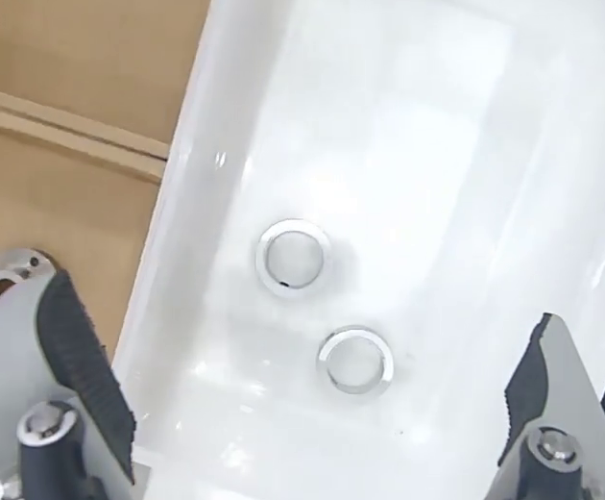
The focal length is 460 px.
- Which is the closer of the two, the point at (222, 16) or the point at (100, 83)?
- the point at (222, 16)
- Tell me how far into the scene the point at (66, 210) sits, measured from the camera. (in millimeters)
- Its depth is about 301 mm.
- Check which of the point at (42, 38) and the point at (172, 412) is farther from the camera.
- That's the point at (42, 38).
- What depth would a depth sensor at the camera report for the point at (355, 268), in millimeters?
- It's 296 mm away.
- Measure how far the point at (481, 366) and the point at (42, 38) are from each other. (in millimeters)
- Straight line: 353 mm.
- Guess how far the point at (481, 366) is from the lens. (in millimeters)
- 296 mm or so.
